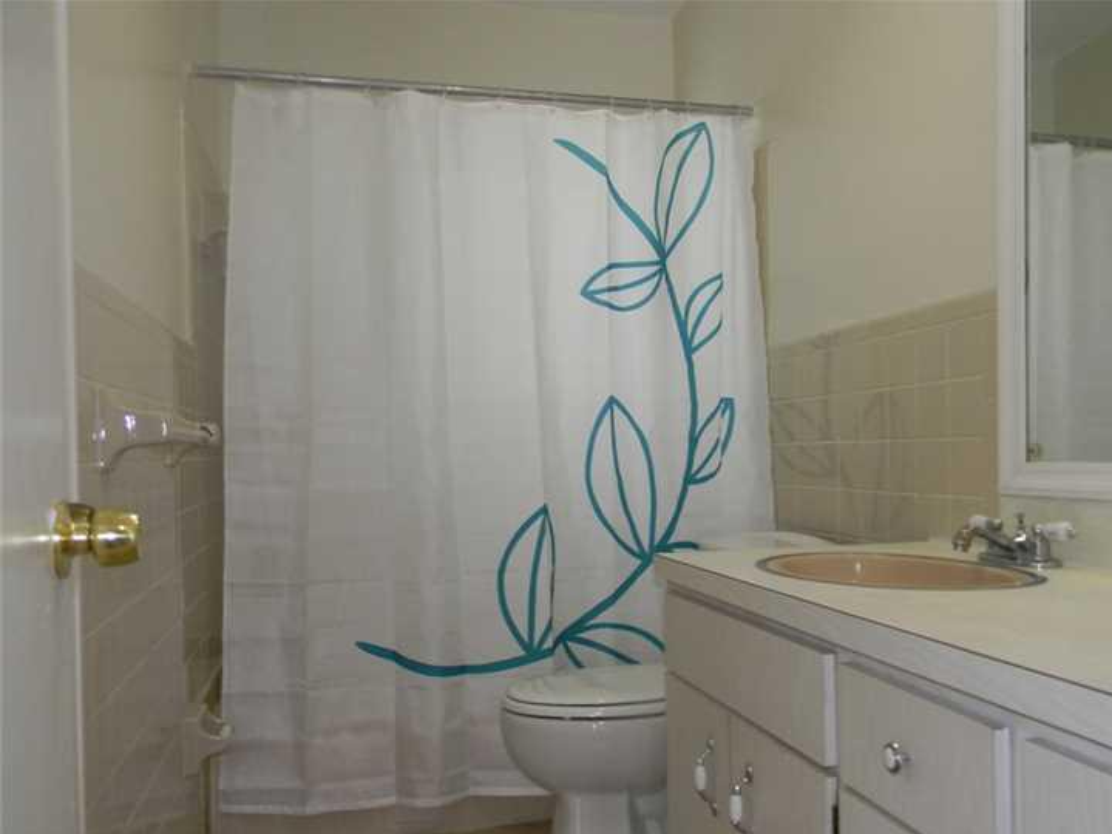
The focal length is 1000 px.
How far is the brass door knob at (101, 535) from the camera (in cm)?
84.6
